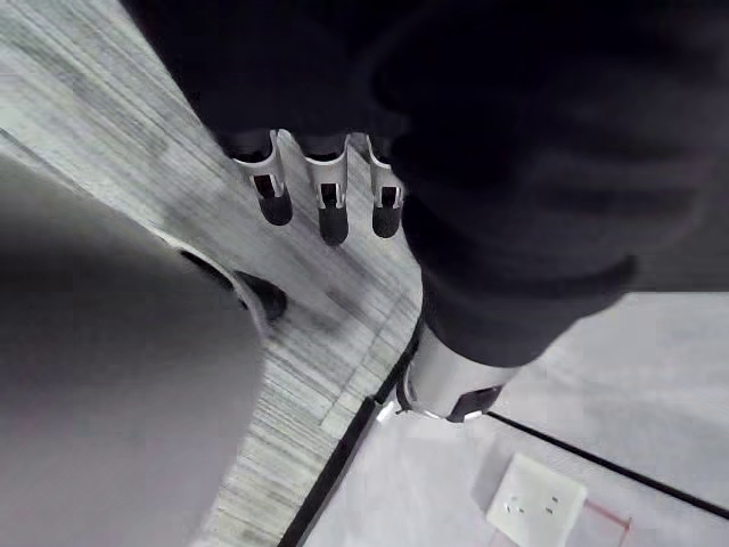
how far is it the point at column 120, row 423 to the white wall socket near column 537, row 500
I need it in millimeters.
approximately 379 mm

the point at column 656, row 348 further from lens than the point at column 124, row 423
yes

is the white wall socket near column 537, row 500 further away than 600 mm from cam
no

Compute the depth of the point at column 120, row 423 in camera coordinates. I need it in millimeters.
approximately 67 mm

